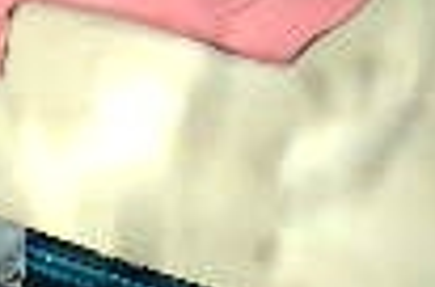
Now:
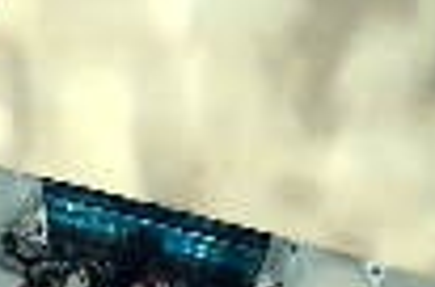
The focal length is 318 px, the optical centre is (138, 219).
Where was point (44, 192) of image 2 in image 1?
[26, 241]
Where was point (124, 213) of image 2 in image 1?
[95, 267]
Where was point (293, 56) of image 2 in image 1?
[240, 144]
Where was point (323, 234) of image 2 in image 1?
out of view
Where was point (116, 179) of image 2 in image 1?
[89, 236]
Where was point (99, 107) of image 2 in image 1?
[80, 173]
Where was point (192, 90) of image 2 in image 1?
[157, 167]
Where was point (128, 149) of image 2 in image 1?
[102, 211]
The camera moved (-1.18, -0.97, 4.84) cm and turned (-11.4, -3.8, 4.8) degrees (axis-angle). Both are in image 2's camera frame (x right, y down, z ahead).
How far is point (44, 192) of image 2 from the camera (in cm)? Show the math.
Match in image 1: (26, 241)
Lens distortion: small
With the camera's turn undone = (26, 241) rotated by (11.4, 3.8, -4.8) degrees = (48, 186)
Parallax in y = 186 - 192 = -6 px, too small to triangulate
Depth by eye ~ 46.3 cm
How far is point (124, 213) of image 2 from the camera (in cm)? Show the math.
Match in image 1: (95, 267)
Lens distortion: small
With the camera's turn undone = (95, 267) rotated by (11.4, 3.8, -4.8) degrees = (118, 206)
Parallax in y = 206 - 213 = -7 px, too small to triangulate
Depth by eye ~ 43.0 cm
